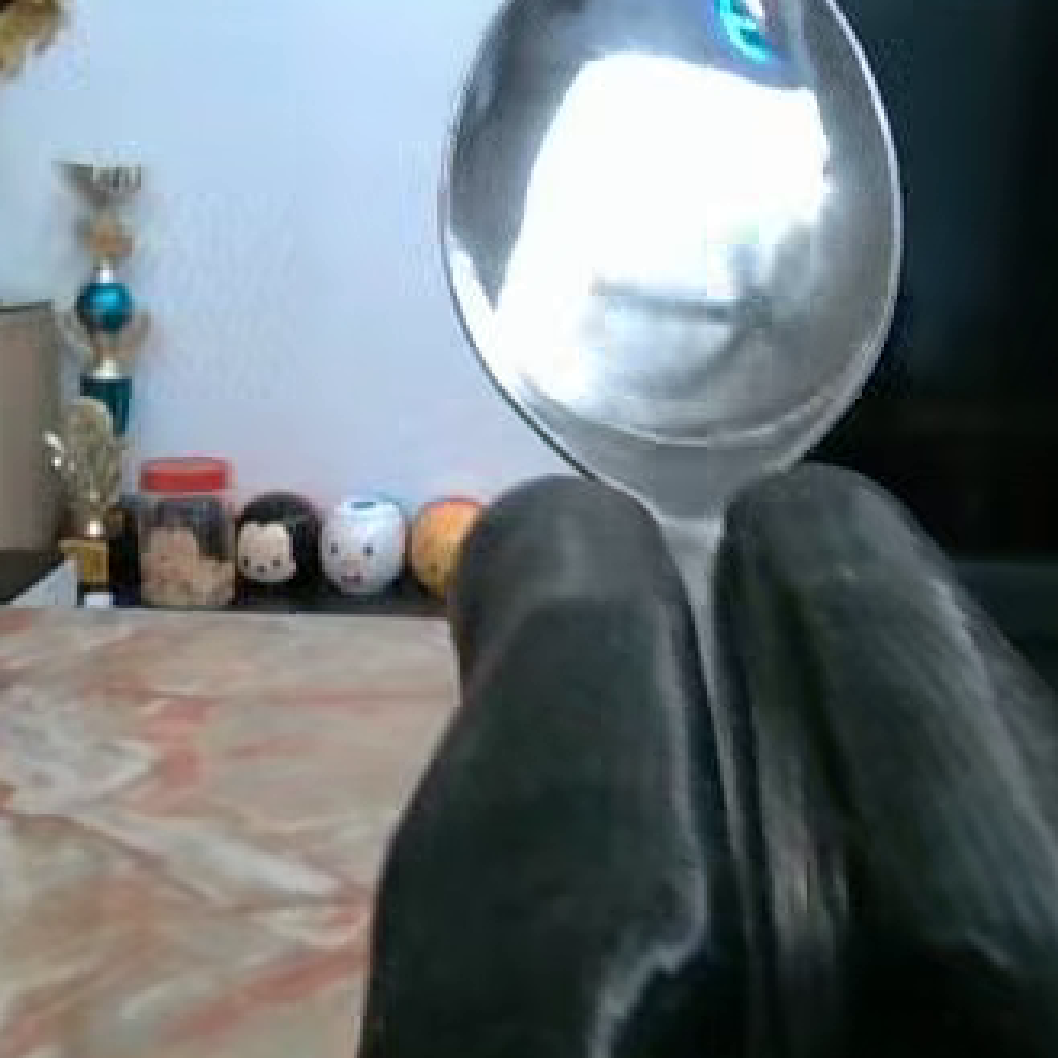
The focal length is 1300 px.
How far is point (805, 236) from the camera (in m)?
0.114
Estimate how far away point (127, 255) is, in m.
1.560
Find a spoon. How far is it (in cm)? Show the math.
Position in the image: (670, 181)
Edges: (470, 71), (882, 346)
Size in pixels = √((882 - 470)² + (346 - 71)²) = 495 px
Real size ≈ 4.4 cm
Depth = focal length × real size / size in pixels = 1300 × 4.4 / 495 = 11.6 cm
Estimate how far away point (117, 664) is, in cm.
80.5
